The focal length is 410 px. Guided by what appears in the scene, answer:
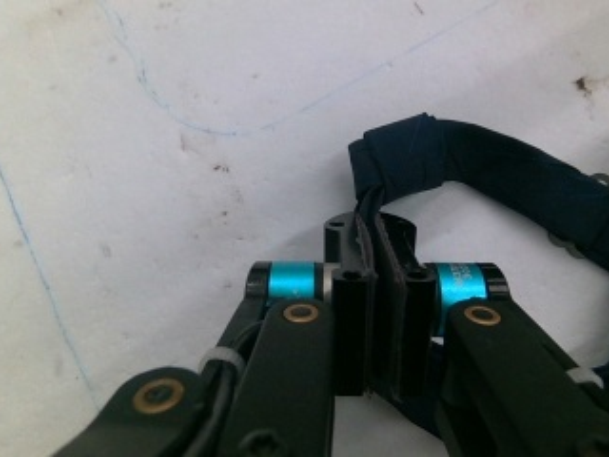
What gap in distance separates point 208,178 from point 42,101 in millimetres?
65

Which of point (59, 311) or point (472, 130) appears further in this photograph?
point (59, 311)

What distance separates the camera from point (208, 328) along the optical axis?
0.116 metres

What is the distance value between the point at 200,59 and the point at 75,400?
0.361 ft

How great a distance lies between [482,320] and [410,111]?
7.9cm

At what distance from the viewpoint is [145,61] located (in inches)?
5.59

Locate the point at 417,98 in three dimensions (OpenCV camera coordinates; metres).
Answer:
(0.036, -0.041, 0.129)

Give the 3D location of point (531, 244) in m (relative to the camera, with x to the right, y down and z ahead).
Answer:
(0.065, 0.005, 0.114)

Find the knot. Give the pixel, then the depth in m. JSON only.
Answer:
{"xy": [398, 162], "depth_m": 0.096}

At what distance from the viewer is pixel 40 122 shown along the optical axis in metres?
0.139

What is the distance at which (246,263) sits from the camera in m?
0.120

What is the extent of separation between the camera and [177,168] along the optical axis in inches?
5.13

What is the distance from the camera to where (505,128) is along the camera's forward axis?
12.4cm

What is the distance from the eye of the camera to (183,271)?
121 mm

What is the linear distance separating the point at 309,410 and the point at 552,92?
4.95 inches

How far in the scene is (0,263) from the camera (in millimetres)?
127

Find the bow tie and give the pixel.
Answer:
[531, 195]

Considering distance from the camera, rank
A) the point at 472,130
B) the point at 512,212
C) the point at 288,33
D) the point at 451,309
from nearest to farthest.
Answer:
the point at 451,309
the point at 472,130
the point at 512,212
the point at 288,33

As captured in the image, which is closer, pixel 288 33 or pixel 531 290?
pixel 531 290
